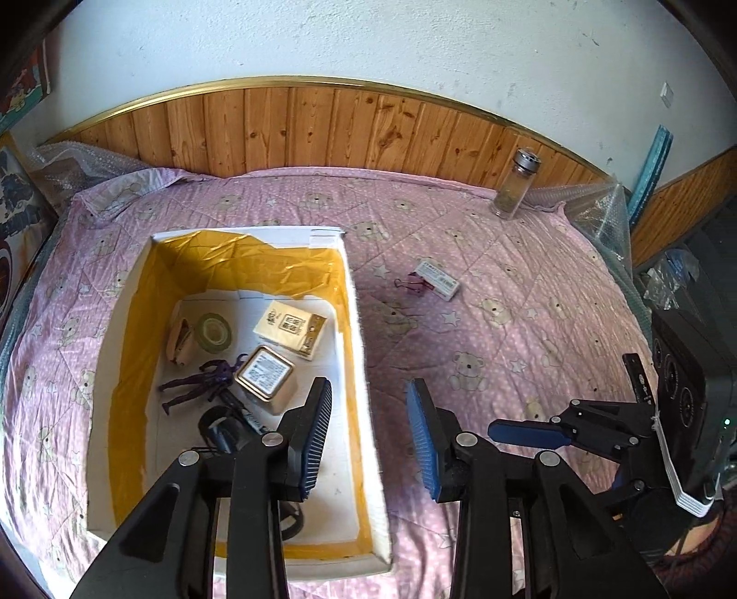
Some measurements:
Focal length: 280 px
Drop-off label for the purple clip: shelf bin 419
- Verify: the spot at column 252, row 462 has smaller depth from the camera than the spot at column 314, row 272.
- Yes.
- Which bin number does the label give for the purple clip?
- Shelf bin 419
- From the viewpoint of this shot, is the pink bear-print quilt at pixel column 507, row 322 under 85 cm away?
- Yes.
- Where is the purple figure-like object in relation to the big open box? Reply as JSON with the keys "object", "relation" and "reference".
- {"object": "purple figure-like object", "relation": "in", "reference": "big open box"}
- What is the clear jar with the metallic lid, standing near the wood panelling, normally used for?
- It is normally used for holding and storing things such as drinks or dry food.
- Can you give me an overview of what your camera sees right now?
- I'm looking down at a pink quilted cover with a large open box on its left side, holding several small items. Behind it is a curved-looking strip of wood panelling below a pale wall. Black gripper jaws with blue pads reach in from the bottom, and another black device is at the right.
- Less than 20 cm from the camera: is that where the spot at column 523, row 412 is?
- No.
